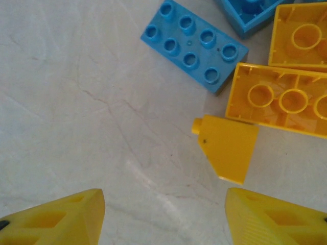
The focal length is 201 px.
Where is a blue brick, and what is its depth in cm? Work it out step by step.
Position in the image: (194, 45)
Edges: (178, 66), (209, 23)
Span in pixels = sqrt((209 - 178)**2 + (66 - 23)**2) = 53 px
True span ~ 3.1 cm
Depth = focal length * true span / span in pixels = 201 * 3.1 / 53 = 11.8 cm
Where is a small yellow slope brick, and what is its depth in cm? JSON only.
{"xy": [227, 148], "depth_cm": 10.6}
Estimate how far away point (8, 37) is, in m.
0.207
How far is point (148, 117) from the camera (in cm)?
15.5
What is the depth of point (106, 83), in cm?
16.8
